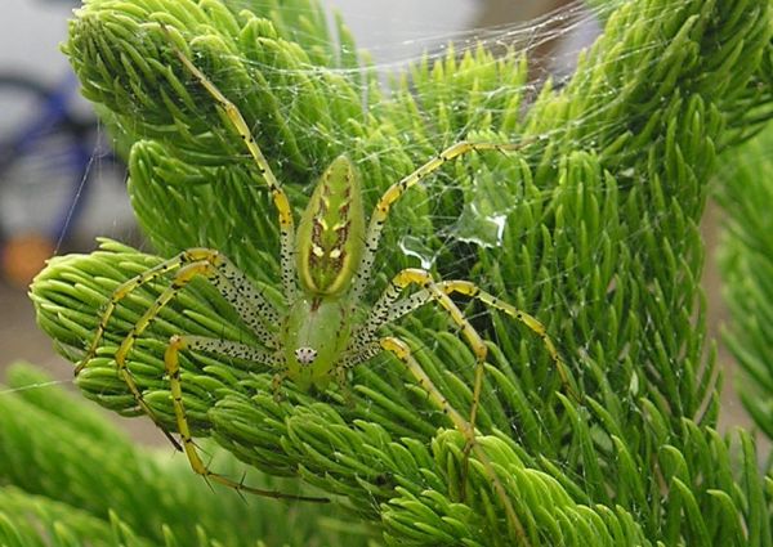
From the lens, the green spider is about 16 cm away.
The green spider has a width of 4 cm.
